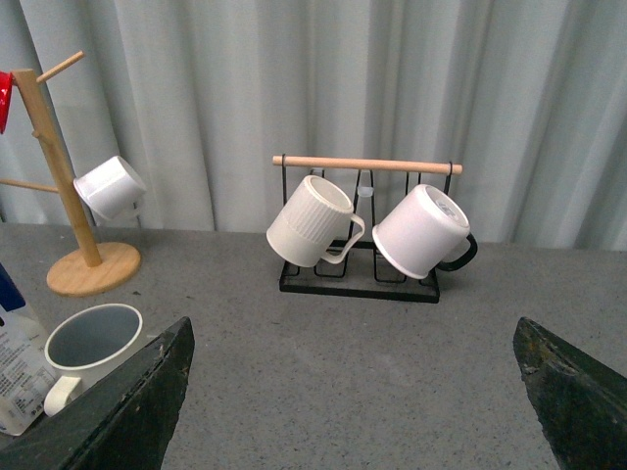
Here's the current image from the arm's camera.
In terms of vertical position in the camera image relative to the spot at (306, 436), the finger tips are further up.
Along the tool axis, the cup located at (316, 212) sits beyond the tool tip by 35.0 cm.
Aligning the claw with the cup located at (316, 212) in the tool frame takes 0.6 cm left and 13.9 cm down.
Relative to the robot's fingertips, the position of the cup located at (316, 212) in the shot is higher.
